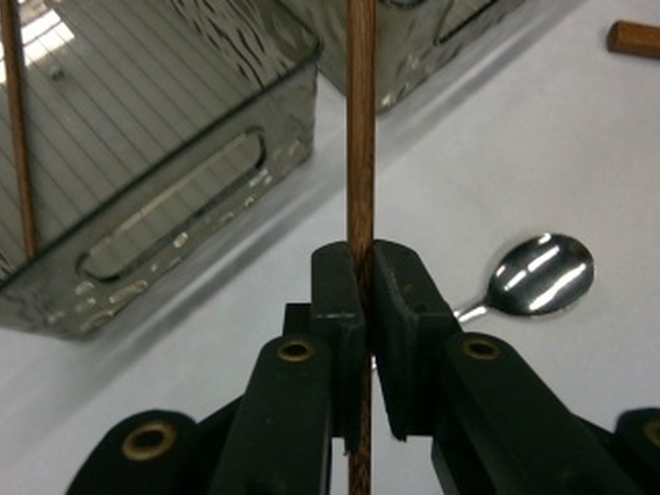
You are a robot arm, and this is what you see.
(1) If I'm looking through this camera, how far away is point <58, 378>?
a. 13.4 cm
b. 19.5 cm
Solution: b
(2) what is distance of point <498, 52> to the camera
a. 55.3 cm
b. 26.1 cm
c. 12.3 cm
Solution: b
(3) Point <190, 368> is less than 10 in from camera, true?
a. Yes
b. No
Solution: a
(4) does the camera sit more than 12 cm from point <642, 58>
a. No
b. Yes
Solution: b
